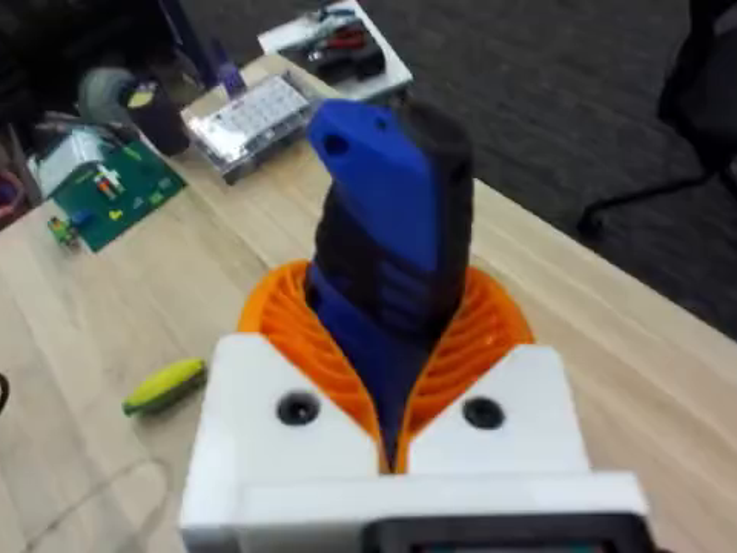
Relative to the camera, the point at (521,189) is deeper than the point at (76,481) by 134 centimeters.
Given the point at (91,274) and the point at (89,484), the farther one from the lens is the point at (91,274).
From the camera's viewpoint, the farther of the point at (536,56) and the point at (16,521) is the point at (536,56).
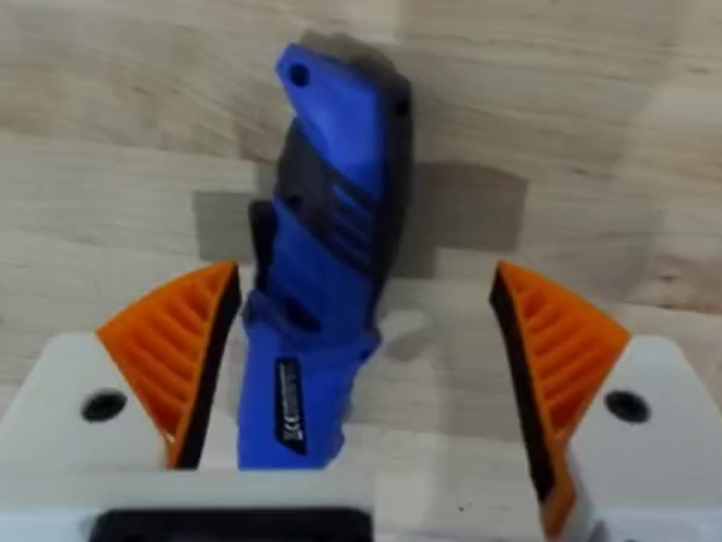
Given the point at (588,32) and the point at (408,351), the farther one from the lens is the point at (408,351).
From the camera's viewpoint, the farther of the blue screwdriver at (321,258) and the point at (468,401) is the point at (468,401).
